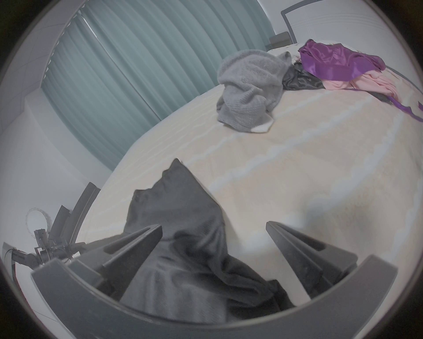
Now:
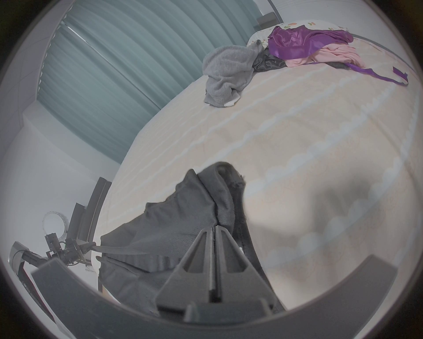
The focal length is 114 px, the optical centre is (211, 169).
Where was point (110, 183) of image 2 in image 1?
[98, 189]
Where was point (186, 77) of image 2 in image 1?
[191, 91]
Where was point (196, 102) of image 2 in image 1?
[202, 119]
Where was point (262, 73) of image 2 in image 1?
[294, 92]
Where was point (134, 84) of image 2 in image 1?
[137, 90]
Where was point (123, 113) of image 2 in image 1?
[122, 119]
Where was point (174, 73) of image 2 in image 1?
[180, 84]
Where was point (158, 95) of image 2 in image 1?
[160, 105]
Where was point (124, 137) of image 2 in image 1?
[119, 144]
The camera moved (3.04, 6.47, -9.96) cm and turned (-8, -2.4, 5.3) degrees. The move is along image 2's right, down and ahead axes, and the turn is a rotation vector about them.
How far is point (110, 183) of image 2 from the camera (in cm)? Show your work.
Match in image 1: (98, 189)
Lens distortion: too large to triangulate
Depth by eye ≈ 176.6 cm
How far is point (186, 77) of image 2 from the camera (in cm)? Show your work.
Match in image 1: (191, 91)
Lens distortion: too large to triangulate
Depth by eye ≈ 109.8 cm
